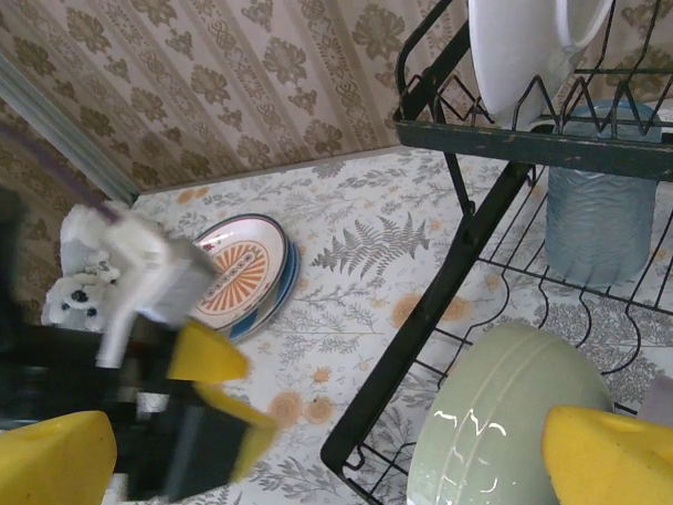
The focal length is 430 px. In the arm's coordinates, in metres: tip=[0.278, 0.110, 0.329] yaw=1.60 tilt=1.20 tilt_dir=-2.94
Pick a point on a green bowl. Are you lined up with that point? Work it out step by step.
Green bowl: at (477, 477)
Where the gripper would land if lowered straight down: below the image
Gap right in the image: about 0.012 m
Gap up in the image: about 0.030 m
Image right, in the arm's axes = (cos(yaw), sin(yaw)) = (cos(1.60), sin(1.60)) = (-0.029, 1.000)
Image up, in the arm's axes = (-sin(yaw), cos(yaw)) = (-1.000, -0.029)
Move = gap right * image right + gap up * image up = 0.012 * (-0.029, 1.000) + 0.030 * (-1.000, -0.029) = (-0.030, 0.011) m
Goal = tip + move = (0.278, 0.110) + (-0.030, 0.011) = (0.248, 0.121) m
Length of the move = sqrt((-0.030)^2 + 0.011^2) = 0.032 m
Lined up (within 0.02 m)? 0.032 >= 0.02, so no
